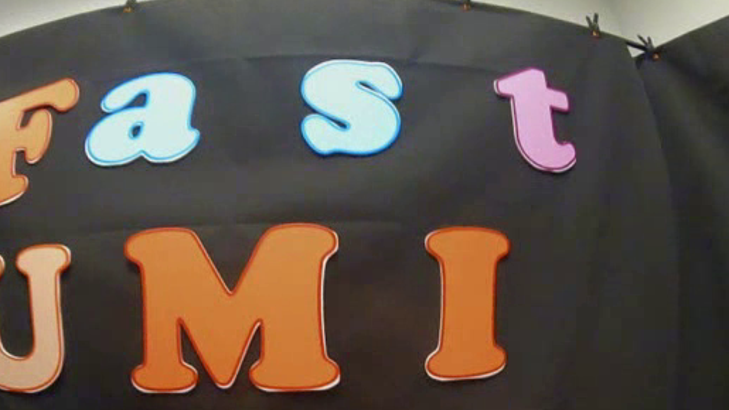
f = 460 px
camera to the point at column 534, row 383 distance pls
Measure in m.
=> 0.773 m
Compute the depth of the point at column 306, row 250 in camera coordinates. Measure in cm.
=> 78.0 cm
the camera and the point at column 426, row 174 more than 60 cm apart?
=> Yes
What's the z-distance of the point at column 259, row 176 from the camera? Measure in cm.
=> 80.9 cm
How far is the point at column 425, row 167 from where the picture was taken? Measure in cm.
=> 85.9 cm
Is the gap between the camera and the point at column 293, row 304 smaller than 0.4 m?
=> No
